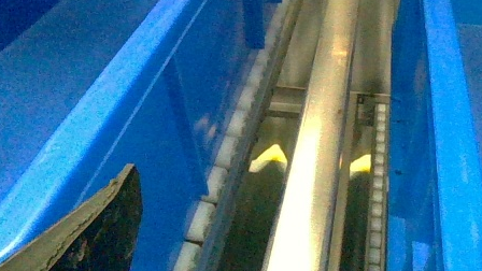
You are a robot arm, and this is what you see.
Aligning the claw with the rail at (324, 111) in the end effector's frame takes 3 cm right and 13 cm down.
